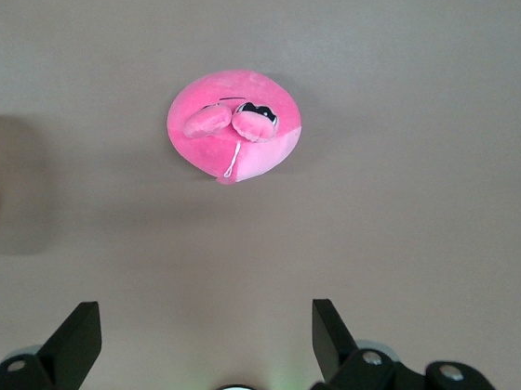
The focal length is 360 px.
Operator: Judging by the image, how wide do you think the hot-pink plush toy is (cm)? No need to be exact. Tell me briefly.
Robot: Just about 17 cm.
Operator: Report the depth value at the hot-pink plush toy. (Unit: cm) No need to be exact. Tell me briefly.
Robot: 43 cm or so.
